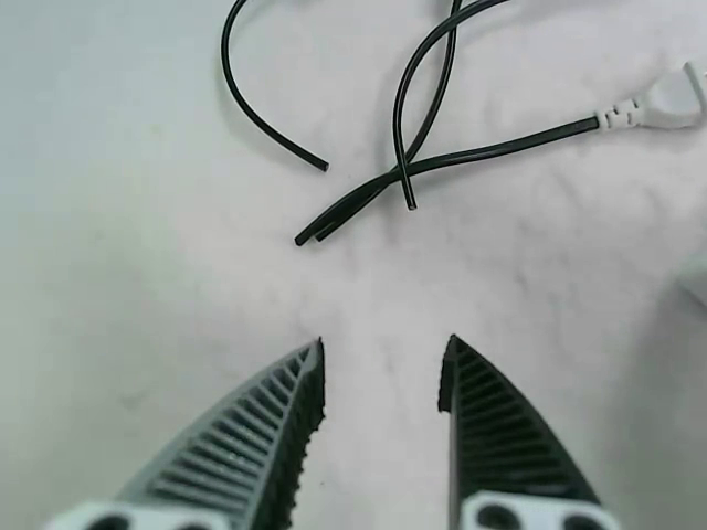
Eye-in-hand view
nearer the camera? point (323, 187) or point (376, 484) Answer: point (376, 484)
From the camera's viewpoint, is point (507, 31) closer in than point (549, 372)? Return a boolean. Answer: false
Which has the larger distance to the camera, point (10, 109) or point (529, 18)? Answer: point (10, 109)
